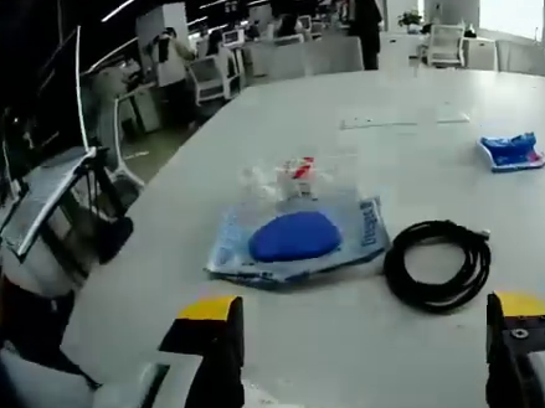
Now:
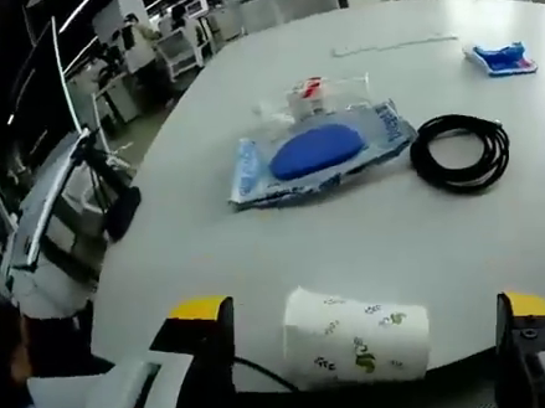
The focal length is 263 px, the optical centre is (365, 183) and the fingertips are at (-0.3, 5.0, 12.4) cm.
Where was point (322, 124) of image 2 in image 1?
[305, 210]
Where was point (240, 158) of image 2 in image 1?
[222, 226]
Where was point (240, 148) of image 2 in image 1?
[225, 216]
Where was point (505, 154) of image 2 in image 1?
[485, 271]
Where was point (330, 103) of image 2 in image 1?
[318, 189]
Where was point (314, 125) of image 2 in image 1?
[299, 209]
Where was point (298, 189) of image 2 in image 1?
[268, 274]
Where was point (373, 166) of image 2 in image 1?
[343, 268]
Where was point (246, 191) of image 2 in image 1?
[221, 262]
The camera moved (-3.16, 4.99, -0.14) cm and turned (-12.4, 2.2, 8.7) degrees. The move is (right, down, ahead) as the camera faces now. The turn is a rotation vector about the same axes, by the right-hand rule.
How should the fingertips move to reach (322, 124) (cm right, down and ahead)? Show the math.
In image 1: (305, 210)
Lens distortion: small
With the camera's turn undone = (305, 210) rotated by (12.4, -2.2, -8.7) degrees = (295, 163)
Parallax in y = 163 - 124 = 39 px
Pixels from centre = 163 - 183 = -20 px
Depth = (focal length × move down - pixels from centre × move ahead) / parallax = (263 × 4.99 - (-20) × (-0.14)) / 39 = (1312.37 - 2.8) / 39 = 1309.57 / 39 = 33.6 cm
Right of the camera ≈ -5.7 cm
Down from the camera ≈ -7.7 cm
Offset = (right, down, depth) - fingertips = (-5.7, -7.7, 33.6) - (-0.3, 5.0, 12.4) = (-5.4, -12.7, 21.2) cm
If I closed now, would that point be between the fingertips? no
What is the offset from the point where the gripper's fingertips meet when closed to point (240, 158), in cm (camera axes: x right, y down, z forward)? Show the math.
In image 1: (222, 226)
Lens distortion: too large to triangulate
Estimated depth ≈ 29.6 cm
Right of the camera ≈ -15.4 cm
Down from the camera ≈ -3.1 cm
Offset = (right, down, depth) - fingertips = (-15.4, -3.1, 29.6) - (-0.3, 5.0, 12.4) = (-15.1, -8.1, 17.2) cm
If I closed now, would that point be between the fingertips? no
